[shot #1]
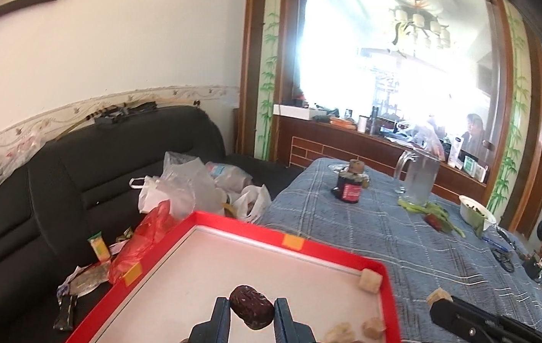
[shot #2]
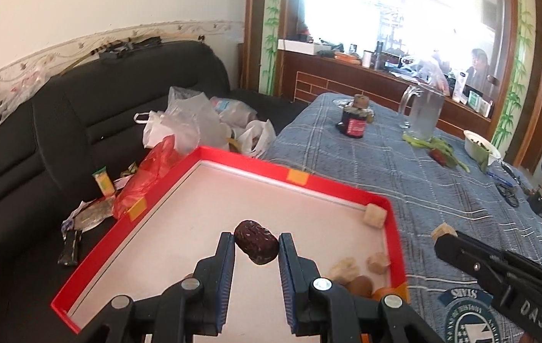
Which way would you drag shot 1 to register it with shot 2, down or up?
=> up
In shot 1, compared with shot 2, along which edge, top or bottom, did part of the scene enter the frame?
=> top
